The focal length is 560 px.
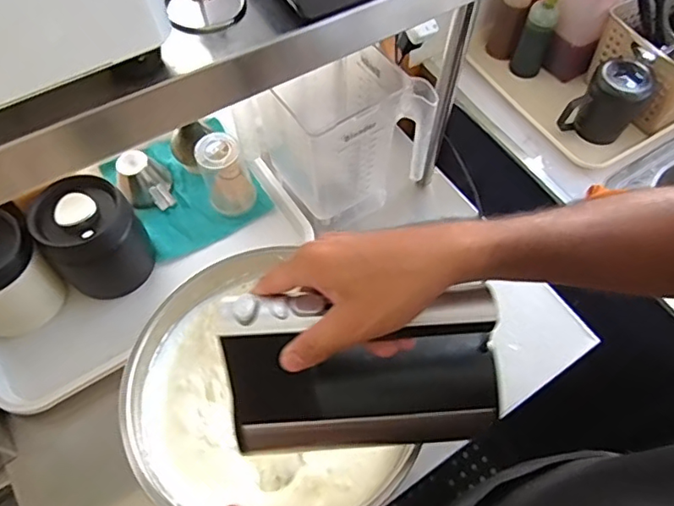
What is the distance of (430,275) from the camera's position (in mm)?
323

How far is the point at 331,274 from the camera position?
1.101 ft

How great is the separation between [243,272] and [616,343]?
514mm

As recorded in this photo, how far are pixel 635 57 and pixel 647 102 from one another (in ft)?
0.230

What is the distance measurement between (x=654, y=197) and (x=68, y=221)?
558 mm

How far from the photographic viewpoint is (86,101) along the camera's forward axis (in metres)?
0.422

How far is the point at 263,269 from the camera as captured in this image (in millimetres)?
587

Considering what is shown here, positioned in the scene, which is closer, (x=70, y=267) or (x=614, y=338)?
(x=70, y=267)

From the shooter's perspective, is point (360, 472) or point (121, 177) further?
point (121, 177)

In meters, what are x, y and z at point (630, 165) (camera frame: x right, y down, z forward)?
(0.460, -0.137, 0.844)

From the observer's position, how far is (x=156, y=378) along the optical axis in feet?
1.822

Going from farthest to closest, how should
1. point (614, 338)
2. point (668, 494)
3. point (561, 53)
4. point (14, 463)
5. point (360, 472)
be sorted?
point (561, 53) > point (614, 338) > point (14, 463) > point (360, 472) > point (668, 494)

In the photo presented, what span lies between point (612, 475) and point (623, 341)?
0.454m

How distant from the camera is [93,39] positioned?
36.6cm

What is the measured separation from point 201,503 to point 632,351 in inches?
22.79

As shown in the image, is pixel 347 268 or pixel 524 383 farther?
pixel 524 383

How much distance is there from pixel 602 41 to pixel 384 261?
0.746 metres

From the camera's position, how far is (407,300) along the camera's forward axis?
1.068 feet

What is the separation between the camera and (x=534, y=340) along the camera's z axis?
67.0 centimetres

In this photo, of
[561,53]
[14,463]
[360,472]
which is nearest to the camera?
[360,472]

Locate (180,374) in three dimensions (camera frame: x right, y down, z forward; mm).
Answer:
(-153, 120, 559)

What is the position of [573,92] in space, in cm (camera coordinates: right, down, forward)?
(40.9, -27.6, 93.5)

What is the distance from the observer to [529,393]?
0.653m
